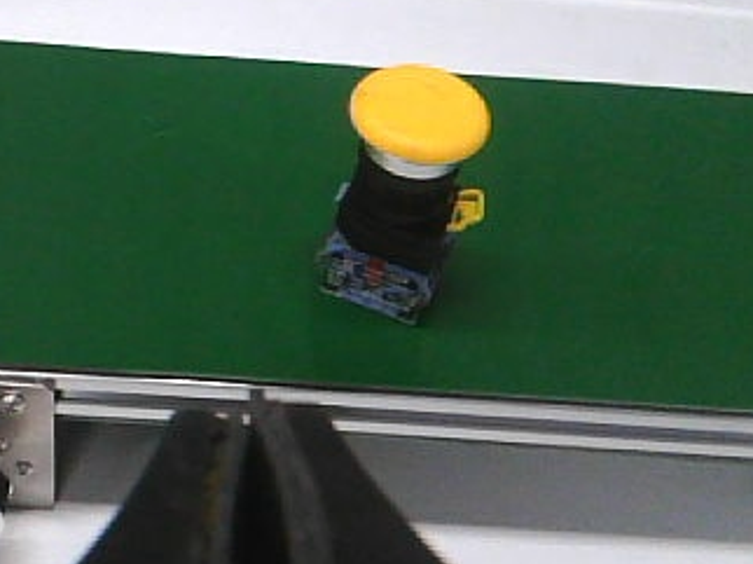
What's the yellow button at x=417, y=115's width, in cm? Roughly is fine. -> 4 cm
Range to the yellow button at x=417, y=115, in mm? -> 310 mm
